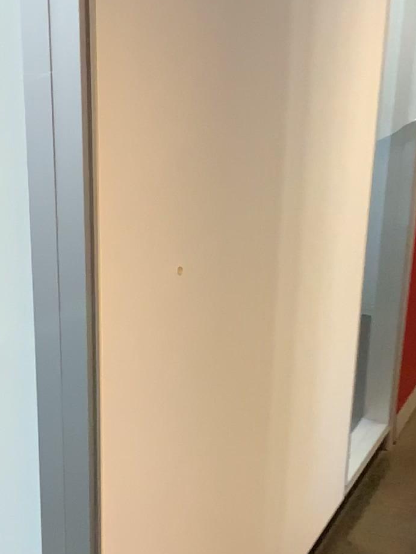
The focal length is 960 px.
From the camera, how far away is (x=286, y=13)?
1657 mm

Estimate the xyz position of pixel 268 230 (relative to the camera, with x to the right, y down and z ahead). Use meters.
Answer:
(0.11, -0.09, 1.79)

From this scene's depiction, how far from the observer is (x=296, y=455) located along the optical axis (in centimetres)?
211

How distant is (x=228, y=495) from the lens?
186 cm

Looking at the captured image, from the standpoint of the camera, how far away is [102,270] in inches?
50.2

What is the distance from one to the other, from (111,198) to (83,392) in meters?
0.26

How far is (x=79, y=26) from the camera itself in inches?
44.4

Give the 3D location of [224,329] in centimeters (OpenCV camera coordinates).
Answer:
(3, 9, 170)

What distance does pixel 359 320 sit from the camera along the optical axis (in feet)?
8.60

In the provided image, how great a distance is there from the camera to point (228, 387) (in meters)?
1.76

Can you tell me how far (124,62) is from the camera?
4.07ft

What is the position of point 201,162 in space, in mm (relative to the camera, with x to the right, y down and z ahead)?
(-10, -179, 1506)

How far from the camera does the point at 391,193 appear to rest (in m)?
2.76
